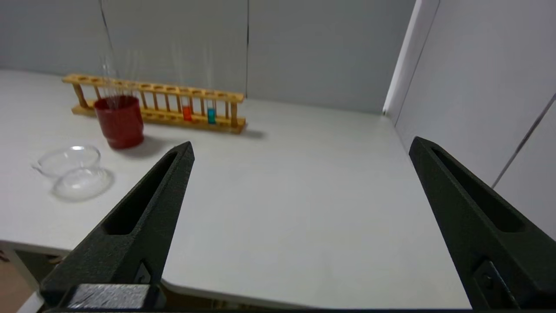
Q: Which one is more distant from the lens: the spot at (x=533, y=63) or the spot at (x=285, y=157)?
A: the spot at (x=285, y=157)
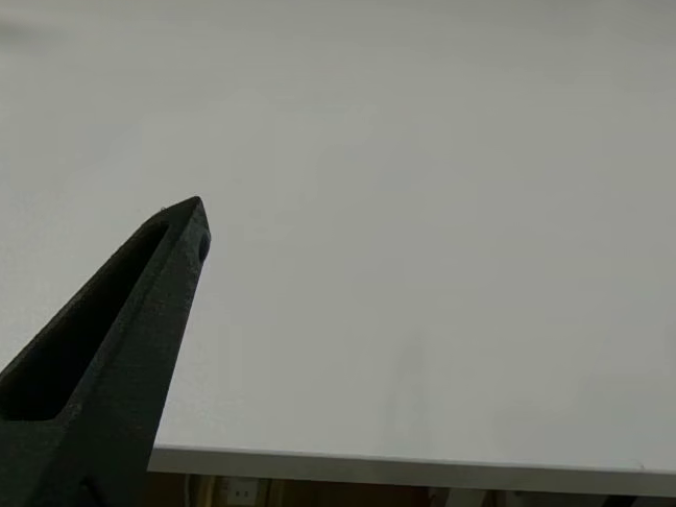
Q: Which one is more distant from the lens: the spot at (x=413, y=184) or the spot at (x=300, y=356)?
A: the spot at (x=413, y=184)
